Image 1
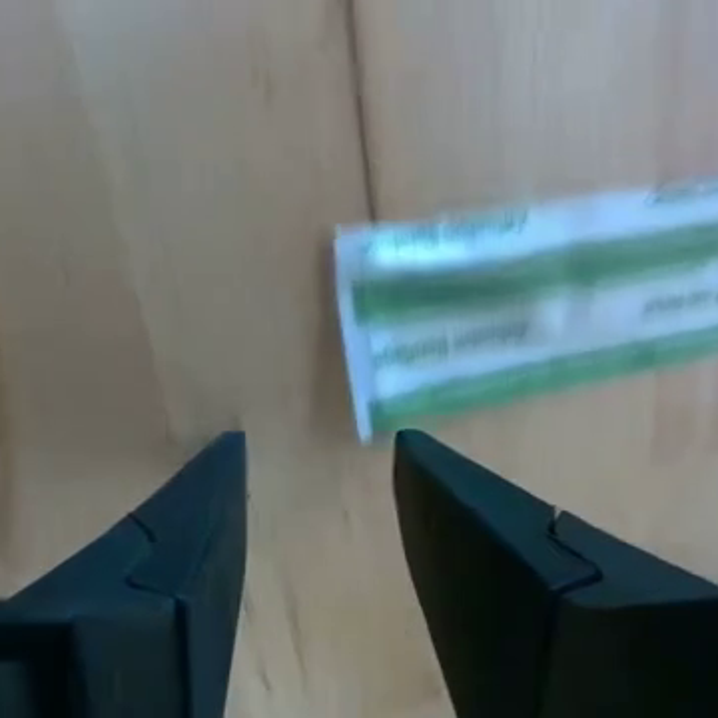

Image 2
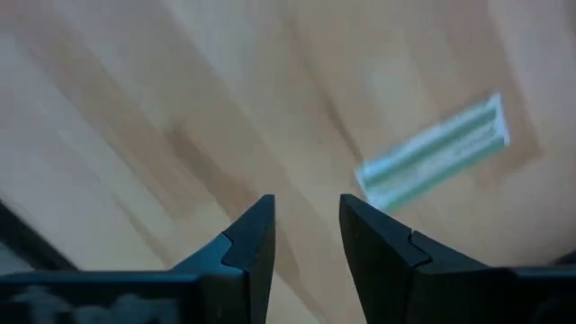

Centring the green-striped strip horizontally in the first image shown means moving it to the left.
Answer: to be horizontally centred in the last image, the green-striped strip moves left.
